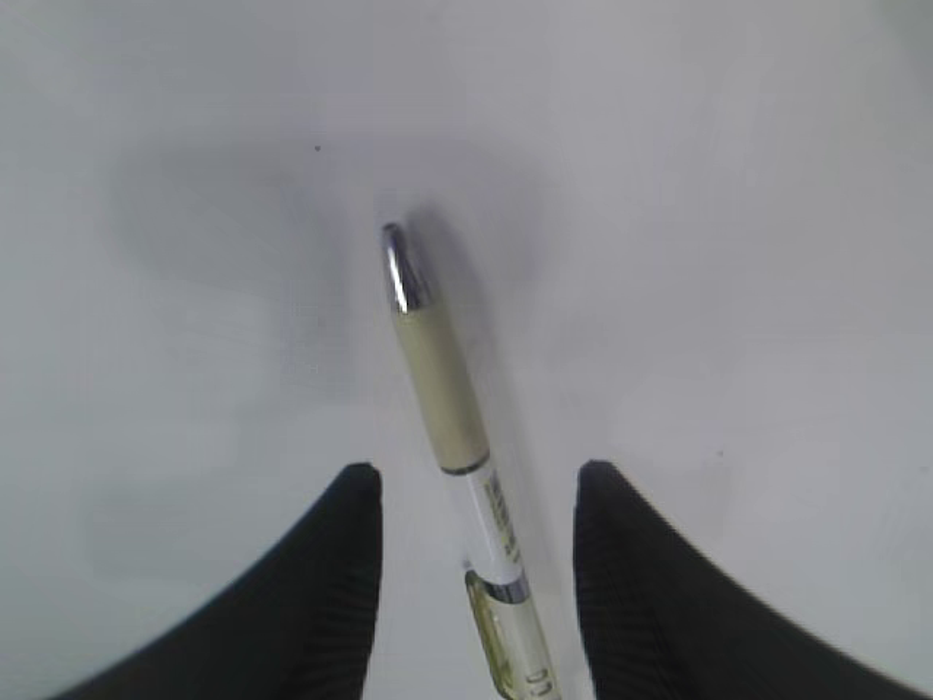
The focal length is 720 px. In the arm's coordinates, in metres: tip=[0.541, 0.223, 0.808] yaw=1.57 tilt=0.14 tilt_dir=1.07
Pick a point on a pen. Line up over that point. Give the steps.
Pen: pixel (451, 436)
Going straight down, the gripper lands at: (460, 414)
Offset right in the picture ≈ -0.002 m
Offset up in the picture ≈ -0.005 m
Picture right, in the arm's axes = (cos(yaw), sin(yaw)) = (cos(1.57), sin(1.57)) = (0.001, 1.000)
Picture up, in the arm's axes = (-sin(yaw), cos(yaw)) = (-1.000, 0.001)
Move = offset right · picture right + offset up · picture up = -0.002 · (0.001, 1.000) + (-0.005) · (-1.000, 0.001) = (0.005, -0.002) m
Target = tip + move = (0.541, 0.223) + (0.005, -0.002) = (0.546, 0.221) m
Length of the move = √(0.005² + (-0.002)²) = 0.005 m
Lined up already (within 0.02 m)? 0.005 < 0.02, so yes
